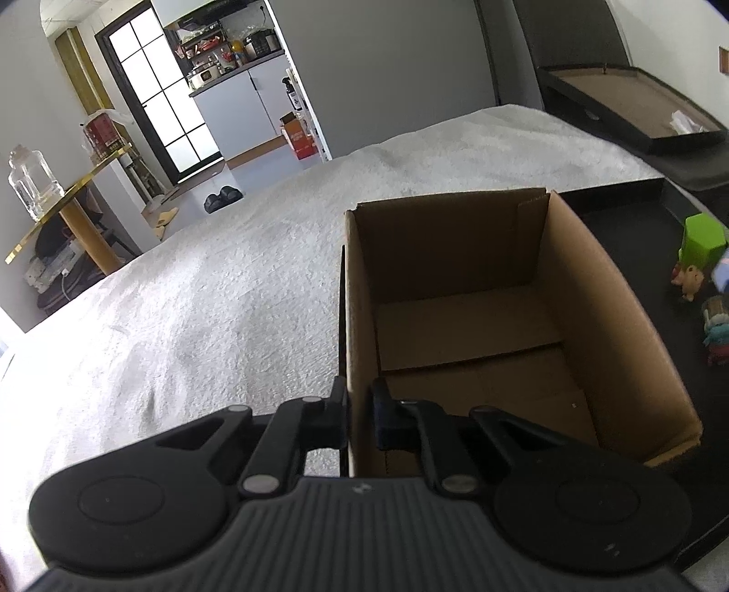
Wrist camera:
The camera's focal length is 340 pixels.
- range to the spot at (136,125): 224 centimeters
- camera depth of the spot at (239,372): 30 centimeters
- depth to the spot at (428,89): 130 centimeters
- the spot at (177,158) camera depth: 260 centimeters
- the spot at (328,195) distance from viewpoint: 52 centimeters
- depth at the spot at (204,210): 197 centimeters
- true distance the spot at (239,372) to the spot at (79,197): 139 centimeters
